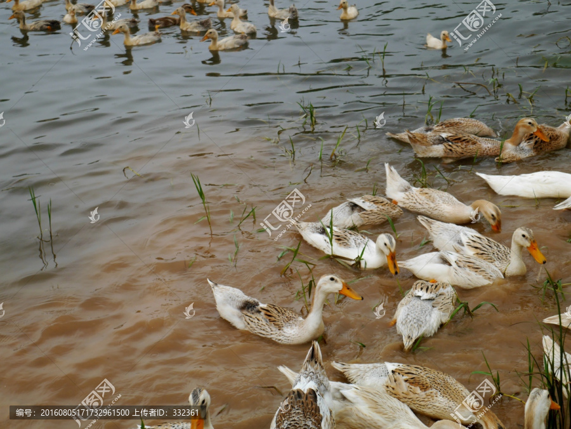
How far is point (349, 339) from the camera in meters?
5.41

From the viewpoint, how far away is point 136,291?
6.45 meters

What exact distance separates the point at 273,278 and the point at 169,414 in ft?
7.12

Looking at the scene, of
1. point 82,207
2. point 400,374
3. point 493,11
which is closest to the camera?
point 400,374

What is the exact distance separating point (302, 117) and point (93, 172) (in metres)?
3.96

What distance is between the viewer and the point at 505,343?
5035mm

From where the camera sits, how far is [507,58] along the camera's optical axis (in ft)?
40.5

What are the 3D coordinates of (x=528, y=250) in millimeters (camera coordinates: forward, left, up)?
(6164, -2750, -413)

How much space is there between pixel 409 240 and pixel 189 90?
24.5 ft

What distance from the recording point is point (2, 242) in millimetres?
7781

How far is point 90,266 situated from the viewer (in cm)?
704

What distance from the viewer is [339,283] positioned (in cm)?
536

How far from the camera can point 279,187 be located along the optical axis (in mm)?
8500

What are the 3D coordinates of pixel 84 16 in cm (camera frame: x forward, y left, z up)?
(1794, 664, 654)

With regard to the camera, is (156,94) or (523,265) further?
(156,94)

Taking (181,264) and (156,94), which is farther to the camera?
(156,94)

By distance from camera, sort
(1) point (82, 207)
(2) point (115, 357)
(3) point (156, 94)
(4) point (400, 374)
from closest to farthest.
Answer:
(4) point (400, 374) < (2) point (115, 357) < (1) point (82, 207) < (3) point (156, 94)

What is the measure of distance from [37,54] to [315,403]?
14.6 meters

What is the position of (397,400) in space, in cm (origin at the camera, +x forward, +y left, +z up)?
(434, -89, -149)

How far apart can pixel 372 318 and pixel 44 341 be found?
3.48 meters

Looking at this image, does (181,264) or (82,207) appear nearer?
(181,264)

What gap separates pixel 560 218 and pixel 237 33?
11671 millimetres

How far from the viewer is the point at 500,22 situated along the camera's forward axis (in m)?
14.3
